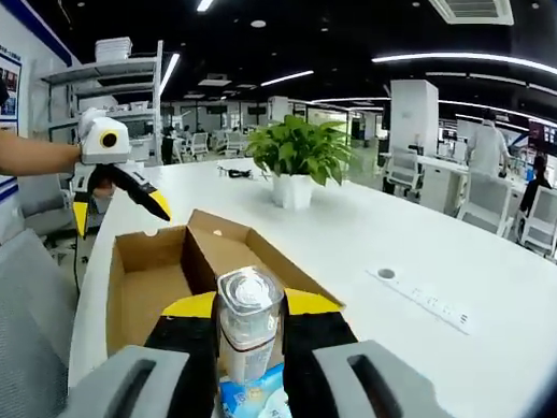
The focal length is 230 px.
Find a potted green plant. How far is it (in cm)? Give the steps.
Position in the image: (303, 154)
Opposite edges: (285, 118), (321, 185)
Apparent size = √((321 − 285)² + (185 − 118)²) = 76 px
True size ≈ 24.7 cm
Distance from the camera = focal length × true size / apparent size = 230 × 24.7 / 76 = 74.8 cm
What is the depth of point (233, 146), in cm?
599.1
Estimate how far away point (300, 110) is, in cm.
602.0
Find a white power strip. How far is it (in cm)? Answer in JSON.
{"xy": [389, 278], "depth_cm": 38.8}
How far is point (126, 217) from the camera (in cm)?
70.6
